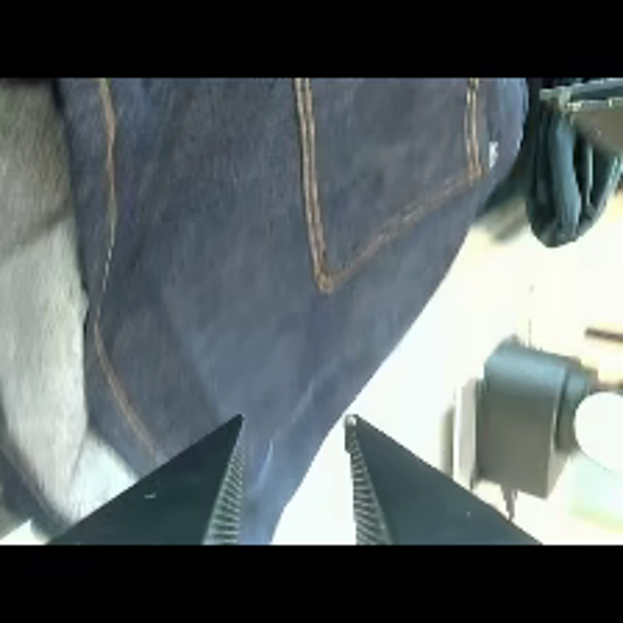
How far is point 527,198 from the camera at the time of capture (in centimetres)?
60.4

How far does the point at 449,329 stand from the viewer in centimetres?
53.3

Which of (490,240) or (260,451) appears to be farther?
(490,240)

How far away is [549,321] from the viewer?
0.768 m

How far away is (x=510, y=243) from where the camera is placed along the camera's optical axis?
0.612 meters

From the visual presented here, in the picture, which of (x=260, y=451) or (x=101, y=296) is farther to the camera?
(x=260, y=451)

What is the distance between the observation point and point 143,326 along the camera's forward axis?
262 mm

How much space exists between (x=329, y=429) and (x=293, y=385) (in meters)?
0.053

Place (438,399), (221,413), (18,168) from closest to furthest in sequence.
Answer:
1. (18,168)
2. (221,413)
3. (438,399)

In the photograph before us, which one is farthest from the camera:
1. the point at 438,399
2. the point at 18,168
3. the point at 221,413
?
the point at 438,399

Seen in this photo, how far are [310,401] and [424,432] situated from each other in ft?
0.629

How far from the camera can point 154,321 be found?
0.266 metres

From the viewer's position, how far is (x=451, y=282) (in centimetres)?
52.0

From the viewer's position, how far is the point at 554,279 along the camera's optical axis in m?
0.752

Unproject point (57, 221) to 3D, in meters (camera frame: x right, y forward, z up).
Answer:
(-0.079, 0.226, 0.034)

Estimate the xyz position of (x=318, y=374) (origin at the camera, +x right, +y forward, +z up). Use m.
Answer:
(0.016, 0.370, -0.029)

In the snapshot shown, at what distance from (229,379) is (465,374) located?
12.79 inches

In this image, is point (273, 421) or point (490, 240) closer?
point (273, 421)

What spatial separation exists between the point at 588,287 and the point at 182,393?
2.479 feet

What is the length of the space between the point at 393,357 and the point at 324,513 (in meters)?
0.116

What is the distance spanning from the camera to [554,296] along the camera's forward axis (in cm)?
76.5

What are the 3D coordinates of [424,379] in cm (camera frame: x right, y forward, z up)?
(10.3, 51.1, -4.4)

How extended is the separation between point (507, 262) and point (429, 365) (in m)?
0.163
